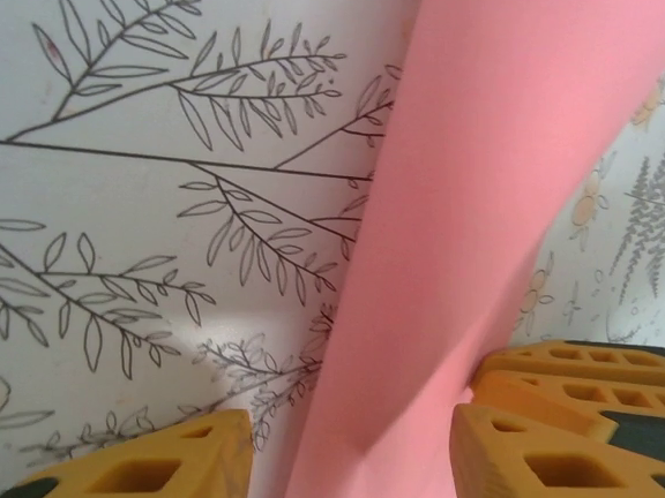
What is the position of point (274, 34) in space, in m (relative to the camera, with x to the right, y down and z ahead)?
(-0.010, -0.036, 0.077)

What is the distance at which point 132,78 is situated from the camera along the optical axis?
0.07m

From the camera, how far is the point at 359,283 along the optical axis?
10.4cm

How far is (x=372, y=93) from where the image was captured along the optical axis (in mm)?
92

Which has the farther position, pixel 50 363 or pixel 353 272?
pixel 353 272

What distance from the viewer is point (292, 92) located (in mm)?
83

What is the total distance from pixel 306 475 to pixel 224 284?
6.2 centimetres

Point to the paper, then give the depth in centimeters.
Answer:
(485,191), 11.1 centimeters

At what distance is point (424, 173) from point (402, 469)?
8.9cm

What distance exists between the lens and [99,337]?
78 millimetres

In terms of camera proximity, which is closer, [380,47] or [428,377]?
[380,47]

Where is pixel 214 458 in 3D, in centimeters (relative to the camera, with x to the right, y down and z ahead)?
(-1.9, 3.3, 7.1)

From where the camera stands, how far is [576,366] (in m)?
0.14

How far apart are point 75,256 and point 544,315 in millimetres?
154

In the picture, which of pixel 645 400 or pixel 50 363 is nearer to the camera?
pixel 50 363

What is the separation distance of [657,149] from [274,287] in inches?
6.55

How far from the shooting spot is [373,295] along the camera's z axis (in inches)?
4.16

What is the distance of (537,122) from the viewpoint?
0.377 ft
